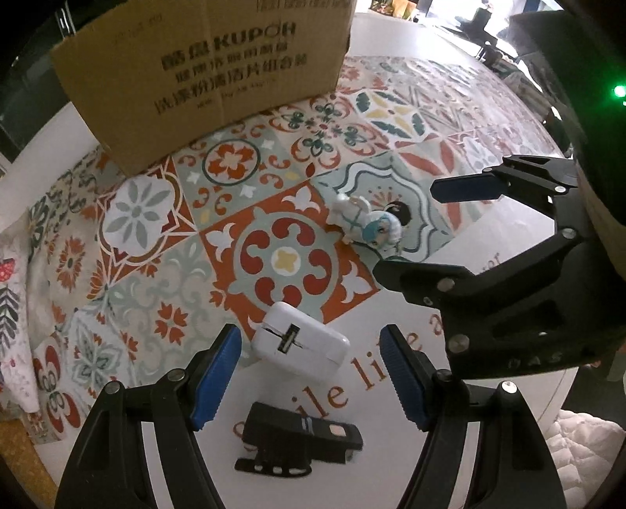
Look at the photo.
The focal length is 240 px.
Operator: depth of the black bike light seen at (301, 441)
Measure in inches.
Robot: It's 4.3 inches away.
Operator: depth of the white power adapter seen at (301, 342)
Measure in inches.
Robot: It's 4.2 inches away.
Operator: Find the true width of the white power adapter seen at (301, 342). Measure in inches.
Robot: 1.1 inches, roughly.
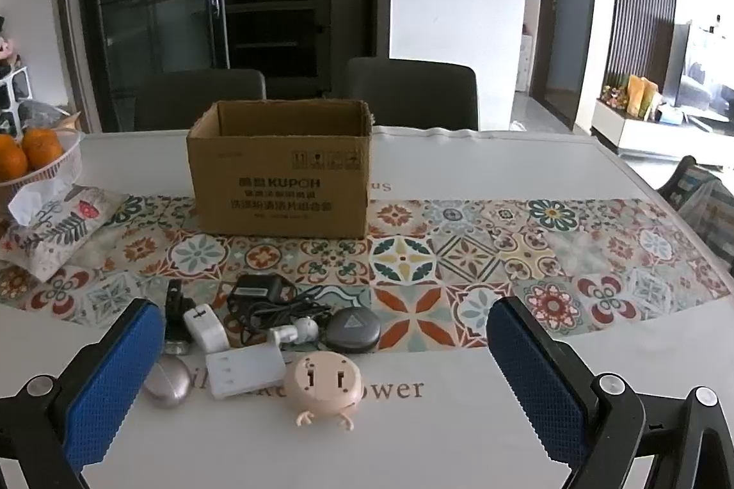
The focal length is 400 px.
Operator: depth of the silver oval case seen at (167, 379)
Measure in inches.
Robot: It's 12.5 inches away.
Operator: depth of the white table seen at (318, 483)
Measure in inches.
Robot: It's 10.3 inches away.
